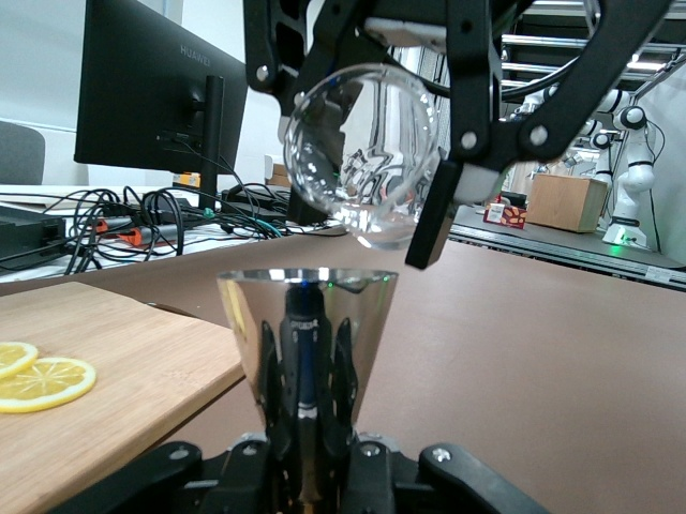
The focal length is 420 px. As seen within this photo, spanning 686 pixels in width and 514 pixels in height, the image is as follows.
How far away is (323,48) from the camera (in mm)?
174

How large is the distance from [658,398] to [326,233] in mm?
780

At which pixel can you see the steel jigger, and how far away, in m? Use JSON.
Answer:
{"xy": [309, 332], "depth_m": 0.092}

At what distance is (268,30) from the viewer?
0.183 m

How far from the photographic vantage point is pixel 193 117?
0.996 m

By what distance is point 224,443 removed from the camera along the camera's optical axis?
25.8 cm

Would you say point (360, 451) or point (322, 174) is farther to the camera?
point (322, 174)

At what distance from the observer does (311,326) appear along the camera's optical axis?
92 millimetres

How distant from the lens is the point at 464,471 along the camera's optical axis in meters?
0.105

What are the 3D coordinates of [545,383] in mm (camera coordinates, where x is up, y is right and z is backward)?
(-124, 200, -416)

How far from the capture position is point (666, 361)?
1.766 ft

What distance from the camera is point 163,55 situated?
86.8 cm

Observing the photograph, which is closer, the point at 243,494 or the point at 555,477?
the point at 243,494

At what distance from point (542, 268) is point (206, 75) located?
38.73 inches

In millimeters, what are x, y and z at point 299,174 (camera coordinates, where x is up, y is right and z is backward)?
(37, -20, -174)

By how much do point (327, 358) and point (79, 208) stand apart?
2.472ft

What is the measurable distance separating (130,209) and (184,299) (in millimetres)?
361

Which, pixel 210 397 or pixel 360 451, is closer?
pixel 360 451

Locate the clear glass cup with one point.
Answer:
(366, 161)
